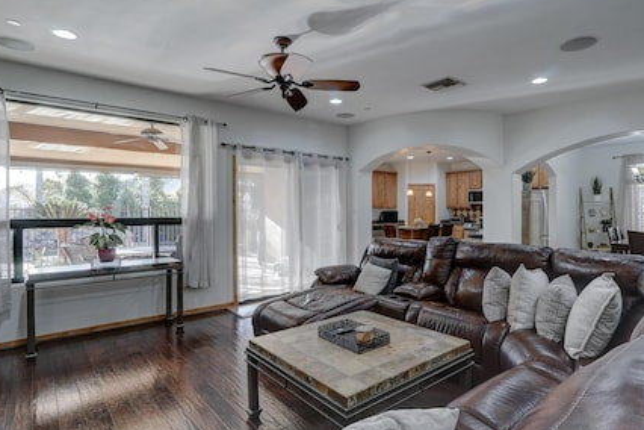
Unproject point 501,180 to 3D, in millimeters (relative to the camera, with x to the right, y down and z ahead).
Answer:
(2648, -502, 5230)

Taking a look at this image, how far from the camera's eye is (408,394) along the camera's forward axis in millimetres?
1951

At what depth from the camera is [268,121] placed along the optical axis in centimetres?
551

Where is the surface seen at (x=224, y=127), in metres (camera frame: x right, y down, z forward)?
(-1.24, -1.15, 5.15)

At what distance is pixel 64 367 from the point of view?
3450 mm

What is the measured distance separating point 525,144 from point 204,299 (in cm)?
481

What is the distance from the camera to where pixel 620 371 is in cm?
68

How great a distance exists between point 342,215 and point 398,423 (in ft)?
17.3

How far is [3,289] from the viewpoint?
3878 millimetres

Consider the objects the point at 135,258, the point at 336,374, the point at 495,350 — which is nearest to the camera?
the point at 336,374

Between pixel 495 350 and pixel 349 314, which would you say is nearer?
pixel 495 350

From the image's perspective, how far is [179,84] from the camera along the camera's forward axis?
175 inches

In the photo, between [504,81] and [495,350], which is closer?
[495,350]

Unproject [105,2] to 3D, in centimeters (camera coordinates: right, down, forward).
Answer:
(-141, -141, 270)

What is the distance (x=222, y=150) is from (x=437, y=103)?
9.57ft

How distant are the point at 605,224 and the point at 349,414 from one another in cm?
818

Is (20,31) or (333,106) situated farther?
(333,106)

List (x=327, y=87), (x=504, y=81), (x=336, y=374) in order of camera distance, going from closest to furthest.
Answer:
(x=336, y=374), (x=327, y=87), (x=504, y=81)

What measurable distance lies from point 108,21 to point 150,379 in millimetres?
2717

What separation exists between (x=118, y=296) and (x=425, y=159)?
7052 millimetres

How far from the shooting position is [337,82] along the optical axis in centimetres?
300

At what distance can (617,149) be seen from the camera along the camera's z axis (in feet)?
23.7

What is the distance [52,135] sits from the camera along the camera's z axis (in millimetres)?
5259
